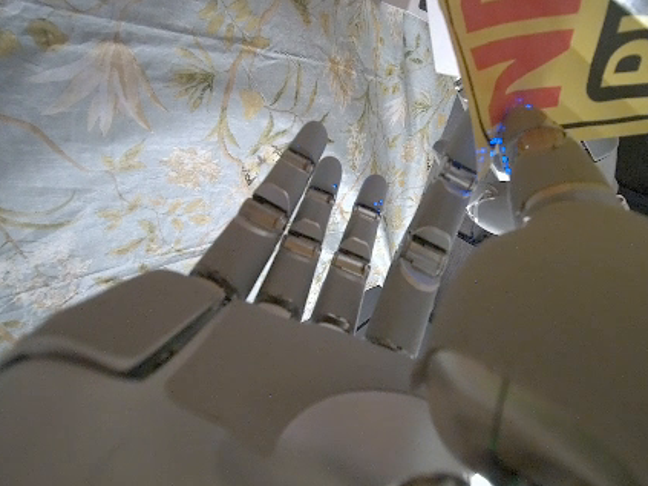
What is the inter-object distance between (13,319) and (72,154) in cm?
24.7

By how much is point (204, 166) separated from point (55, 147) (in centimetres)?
18.0

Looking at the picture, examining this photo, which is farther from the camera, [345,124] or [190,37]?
[345,124]

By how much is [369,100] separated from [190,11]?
0.411 m

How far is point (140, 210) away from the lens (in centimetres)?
53.4

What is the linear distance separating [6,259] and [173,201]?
20.3 cm

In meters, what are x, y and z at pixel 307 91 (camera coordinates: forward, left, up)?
(0.594, 0.026, 0.241)

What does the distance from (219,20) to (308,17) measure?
0.158 m

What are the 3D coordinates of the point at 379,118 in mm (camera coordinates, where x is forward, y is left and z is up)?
(818, -137, 277)

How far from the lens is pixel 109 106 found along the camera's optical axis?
1.410 ft

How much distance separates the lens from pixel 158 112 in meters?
0.464

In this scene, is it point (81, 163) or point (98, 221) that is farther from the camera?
point (98, 221)

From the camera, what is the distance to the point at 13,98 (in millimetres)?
381

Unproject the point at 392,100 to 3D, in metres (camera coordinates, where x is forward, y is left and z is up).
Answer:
(0.847, -0.177, 0.330)

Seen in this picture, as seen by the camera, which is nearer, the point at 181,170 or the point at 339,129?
the point at 181,170

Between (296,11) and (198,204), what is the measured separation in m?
0.323

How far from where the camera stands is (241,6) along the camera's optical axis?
0.471 m

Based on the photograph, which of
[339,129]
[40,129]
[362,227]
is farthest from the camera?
[339,129]

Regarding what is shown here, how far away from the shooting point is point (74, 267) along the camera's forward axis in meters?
0.521

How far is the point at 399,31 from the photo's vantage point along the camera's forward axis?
2.555 feet

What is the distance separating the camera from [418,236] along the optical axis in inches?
4.66

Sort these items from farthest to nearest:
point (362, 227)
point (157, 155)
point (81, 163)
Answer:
point (157, 155)
point (81, 163)
point (362, 227)

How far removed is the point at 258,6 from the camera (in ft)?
1.594
